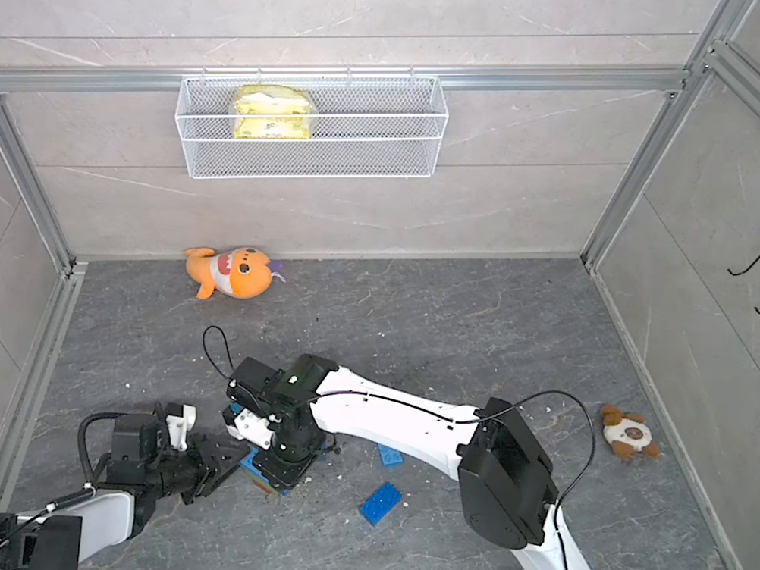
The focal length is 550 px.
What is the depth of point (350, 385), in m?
0.623
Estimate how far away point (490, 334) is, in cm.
110.0
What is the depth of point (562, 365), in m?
1.057
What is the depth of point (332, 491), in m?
0.901
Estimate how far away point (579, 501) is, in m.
0.889
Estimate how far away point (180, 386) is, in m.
1.033
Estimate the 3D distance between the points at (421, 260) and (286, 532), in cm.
65.7
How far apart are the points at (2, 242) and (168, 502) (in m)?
0.572
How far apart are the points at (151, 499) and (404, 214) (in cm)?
77.4
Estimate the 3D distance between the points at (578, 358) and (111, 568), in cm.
90.4
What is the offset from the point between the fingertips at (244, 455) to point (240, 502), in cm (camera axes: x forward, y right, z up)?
0.7, -0.8, -7.8
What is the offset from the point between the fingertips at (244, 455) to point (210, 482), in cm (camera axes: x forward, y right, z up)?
-7.6, -4.2, -1.8
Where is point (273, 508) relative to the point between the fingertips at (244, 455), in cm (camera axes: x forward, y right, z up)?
-0.2, 4.6, -8.4
